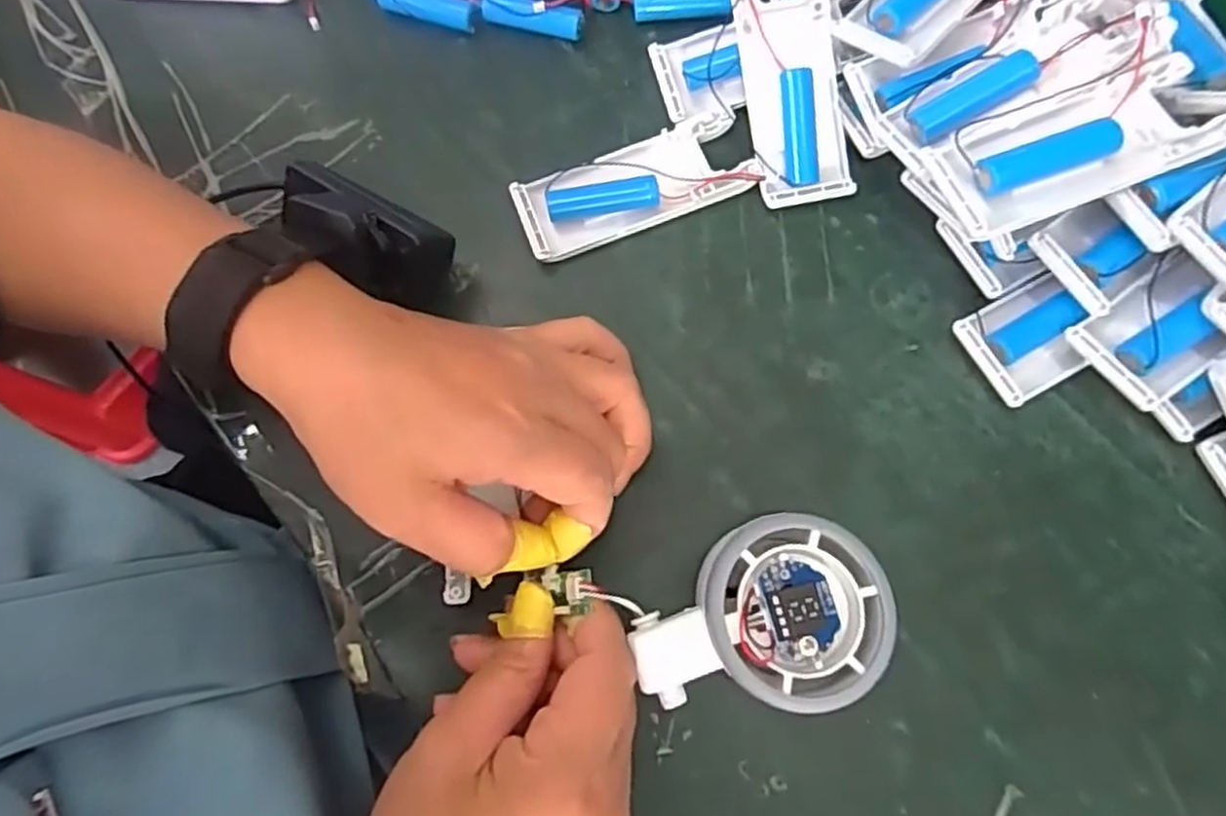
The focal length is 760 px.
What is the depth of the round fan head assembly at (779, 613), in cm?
26.5
